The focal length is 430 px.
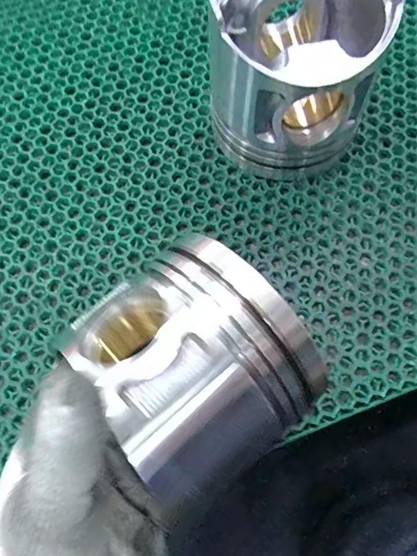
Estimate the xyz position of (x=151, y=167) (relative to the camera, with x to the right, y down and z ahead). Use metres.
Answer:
(-0.043, -0.083, 0.348)

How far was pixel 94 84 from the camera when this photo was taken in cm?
38.4

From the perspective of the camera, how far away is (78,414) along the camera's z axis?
0.144m

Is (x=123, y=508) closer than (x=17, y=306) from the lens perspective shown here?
Yes

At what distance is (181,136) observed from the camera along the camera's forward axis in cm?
35.9

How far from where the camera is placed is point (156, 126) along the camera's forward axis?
364mm

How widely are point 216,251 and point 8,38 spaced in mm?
334

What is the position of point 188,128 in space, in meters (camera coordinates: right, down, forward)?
(-0.016, -0.116, 0.363)

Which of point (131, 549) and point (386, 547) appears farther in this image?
point (386, 547)

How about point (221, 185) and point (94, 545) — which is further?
point (221, 185)

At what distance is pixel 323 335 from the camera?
0.289 meters

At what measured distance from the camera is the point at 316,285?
0.999 ft

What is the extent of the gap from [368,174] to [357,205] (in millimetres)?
29

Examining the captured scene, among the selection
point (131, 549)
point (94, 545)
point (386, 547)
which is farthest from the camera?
point (386, 547)

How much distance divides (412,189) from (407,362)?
135 millimetres

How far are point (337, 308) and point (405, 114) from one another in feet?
0.580

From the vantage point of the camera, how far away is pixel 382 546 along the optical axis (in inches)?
11.71

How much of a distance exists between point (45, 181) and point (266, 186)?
169 mm

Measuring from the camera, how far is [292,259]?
0.314 meters

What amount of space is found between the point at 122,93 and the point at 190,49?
0.071 meters

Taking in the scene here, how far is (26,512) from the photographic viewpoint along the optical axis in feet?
0.452

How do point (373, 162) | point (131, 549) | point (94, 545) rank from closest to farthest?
point (94, 545), point (131, 549), point (373, 162)

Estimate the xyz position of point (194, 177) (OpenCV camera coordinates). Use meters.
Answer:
(-0.011, -0.075, 0.343)
